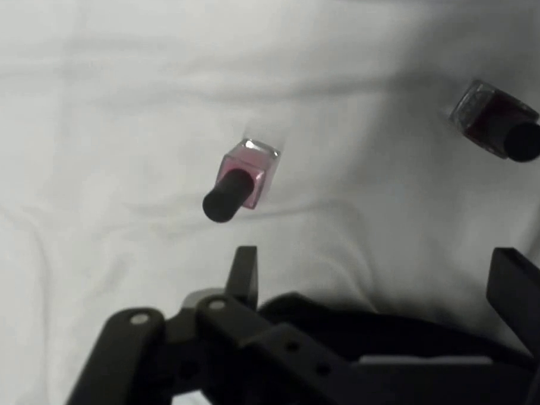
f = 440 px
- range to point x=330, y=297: 31.2 centimeters
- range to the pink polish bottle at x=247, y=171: 25.4 centimeters
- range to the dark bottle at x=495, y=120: 19.5 centimeters
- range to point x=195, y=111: 28.7 centimeters
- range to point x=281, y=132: 27.8 centimeters
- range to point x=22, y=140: 32.6 centimeters
